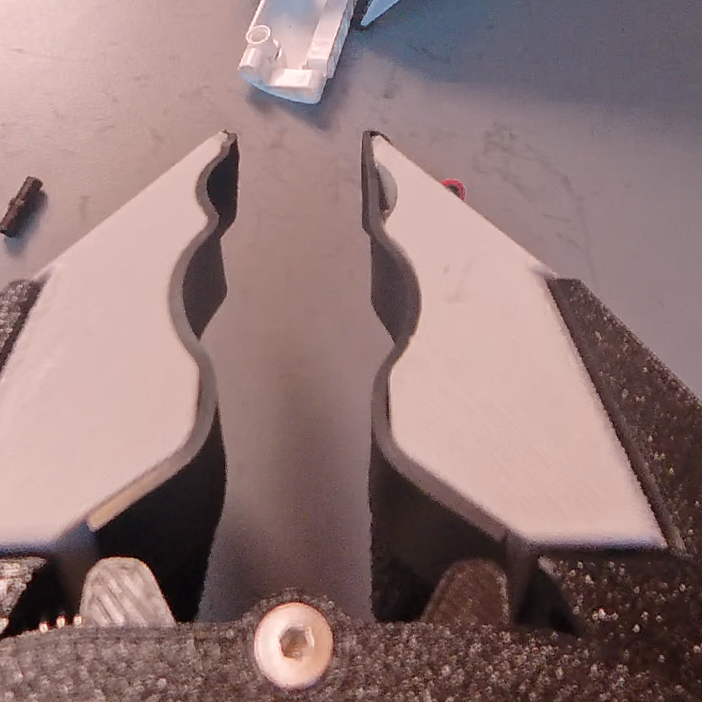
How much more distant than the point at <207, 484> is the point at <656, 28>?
154 mm
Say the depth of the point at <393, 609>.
163 mm
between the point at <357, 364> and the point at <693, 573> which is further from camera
the point at <357, 364>
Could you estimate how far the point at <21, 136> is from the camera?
170 mm
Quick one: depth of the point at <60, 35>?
180 mm
